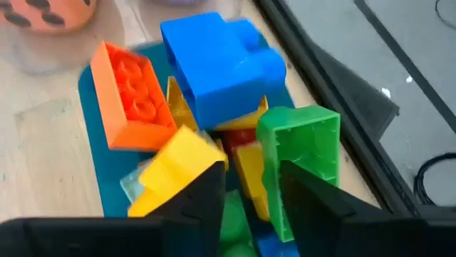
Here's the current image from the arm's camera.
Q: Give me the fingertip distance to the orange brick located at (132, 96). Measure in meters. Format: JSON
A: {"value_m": 0.075}
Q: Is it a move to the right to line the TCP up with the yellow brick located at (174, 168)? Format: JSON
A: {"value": false}
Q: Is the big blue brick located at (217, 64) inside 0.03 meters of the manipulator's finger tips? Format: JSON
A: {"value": false}
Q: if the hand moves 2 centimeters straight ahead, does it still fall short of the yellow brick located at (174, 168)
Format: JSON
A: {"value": false}
